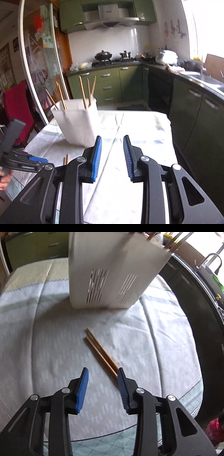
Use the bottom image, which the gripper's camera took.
Q: How much farther from the camera is the spot at pixel (102, 359) than the white slotted utensil holder @ (112, 266) in cm?
A: Around 6.4 centimetres
Q: Estimate how far from the lens the spot at pixel (88, 415) is. Answer in cm.
A: Around 14.1 centimetres
Q: Looking at this photo, what's the depth of the pale tablecloth @ (34, 344) in cm?
A: Around 14.9 centimetres
Q: between the spot at pixel (77, 267) and the spot at pixel (100, 365) which is further from camera
A: The spot at pixel (100, 365)
Q: Estimate depth: the spot at pixel (135, 300). Answer in cm.
A: Around 20.5 centimetres
